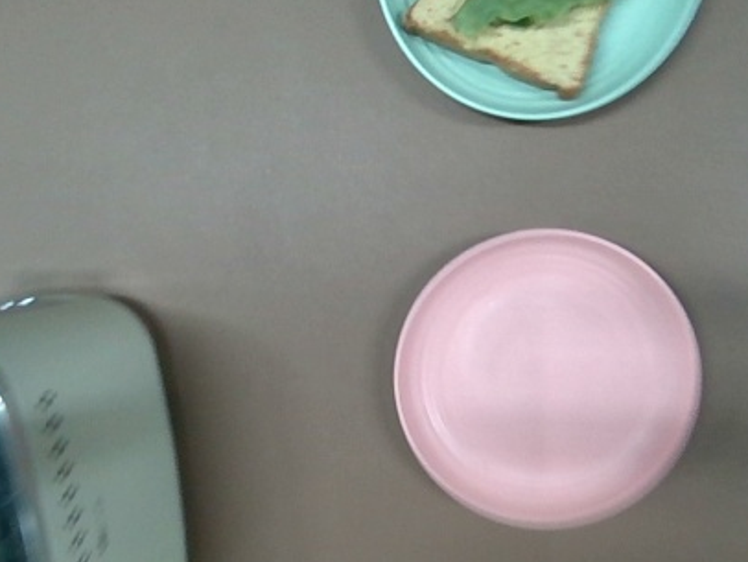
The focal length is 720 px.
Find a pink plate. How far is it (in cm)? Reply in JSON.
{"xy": [548, 376], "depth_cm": 48.9}
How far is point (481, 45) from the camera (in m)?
0.43
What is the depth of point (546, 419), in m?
0.49
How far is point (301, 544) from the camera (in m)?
0.53
